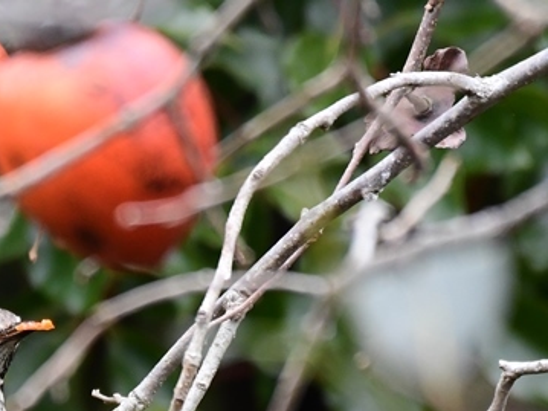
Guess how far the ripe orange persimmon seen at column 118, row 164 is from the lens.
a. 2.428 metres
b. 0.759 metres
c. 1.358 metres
b
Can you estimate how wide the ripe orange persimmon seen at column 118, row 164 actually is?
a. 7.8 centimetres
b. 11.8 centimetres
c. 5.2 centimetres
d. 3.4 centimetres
a
